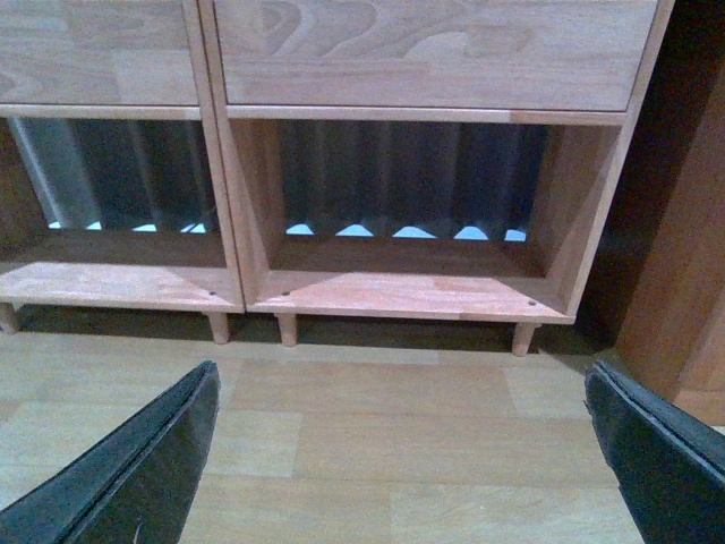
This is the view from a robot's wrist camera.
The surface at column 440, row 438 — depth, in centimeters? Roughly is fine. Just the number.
74
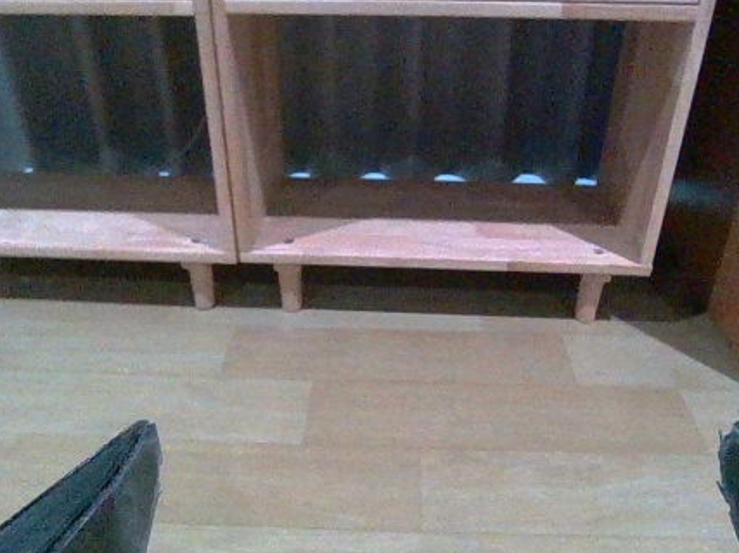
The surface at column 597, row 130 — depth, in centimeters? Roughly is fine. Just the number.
119
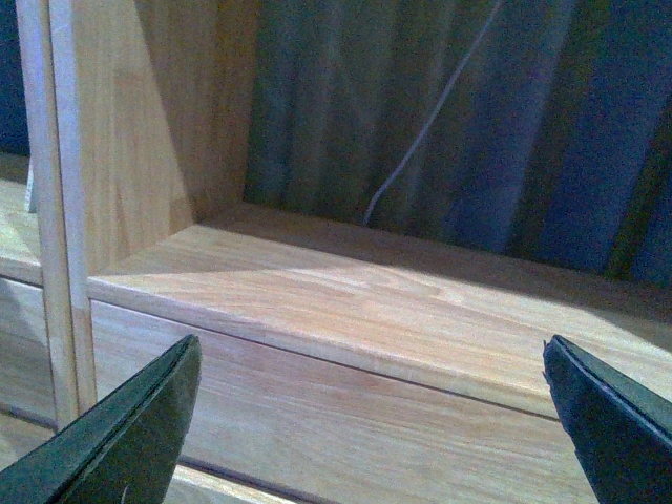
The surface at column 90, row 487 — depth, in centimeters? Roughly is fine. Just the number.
6
